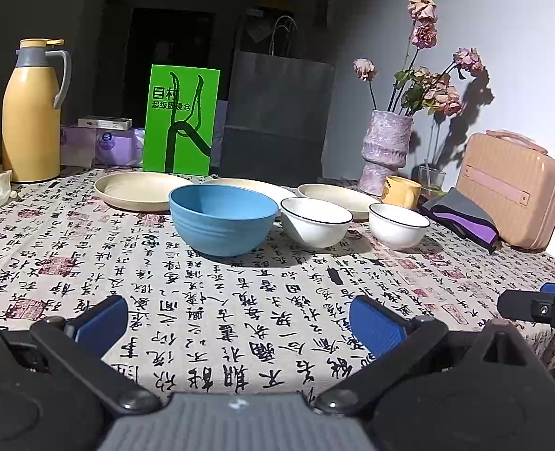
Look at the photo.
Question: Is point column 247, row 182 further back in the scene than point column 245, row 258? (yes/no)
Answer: yes

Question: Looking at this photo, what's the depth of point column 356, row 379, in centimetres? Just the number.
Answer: 7.1

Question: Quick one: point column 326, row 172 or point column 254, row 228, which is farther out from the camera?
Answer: point column 326, row 172

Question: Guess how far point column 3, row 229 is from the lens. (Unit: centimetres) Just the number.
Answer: 40.4

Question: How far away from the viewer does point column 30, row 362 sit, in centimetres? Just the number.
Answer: 7.8

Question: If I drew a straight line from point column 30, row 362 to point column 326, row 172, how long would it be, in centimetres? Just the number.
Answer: 232.0

